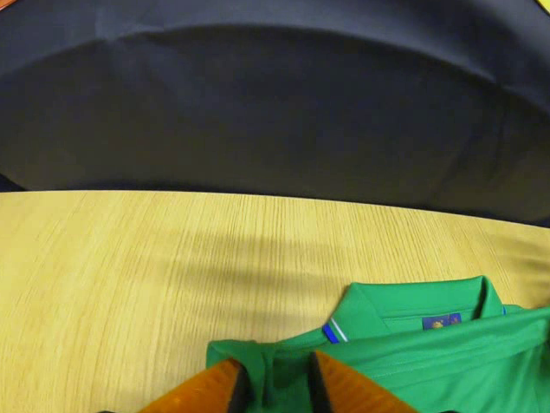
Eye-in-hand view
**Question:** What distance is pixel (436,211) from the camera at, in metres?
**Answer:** Approximately 0.270 m

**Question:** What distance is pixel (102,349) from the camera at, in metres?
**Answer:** Approximately 0.141 m

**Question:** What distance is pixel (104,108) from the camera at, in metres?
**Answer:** Approximately 0.188 m

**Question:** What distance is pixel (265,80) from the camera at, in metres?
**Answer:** Approximately 0.180 m

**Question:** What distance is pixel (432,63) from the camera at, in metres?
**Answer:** Approximately 0.157 m

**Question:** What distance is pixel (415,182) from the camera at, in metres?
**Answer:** Approximately 0.243 m

